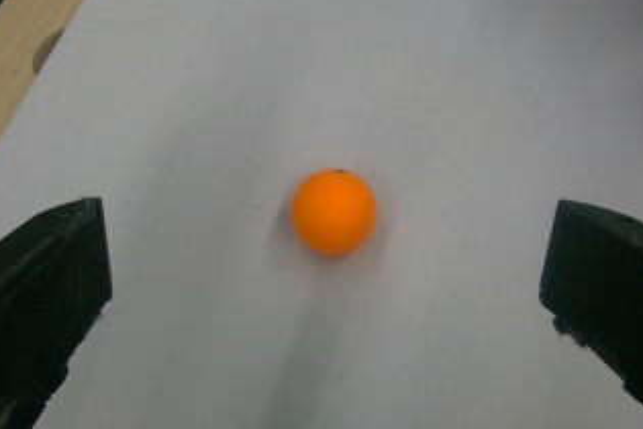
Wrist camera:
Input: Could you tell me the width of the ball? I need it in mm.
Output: 39 mm, roughly.
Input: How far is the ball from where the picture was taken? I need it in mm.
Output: 198 mm from the camera.
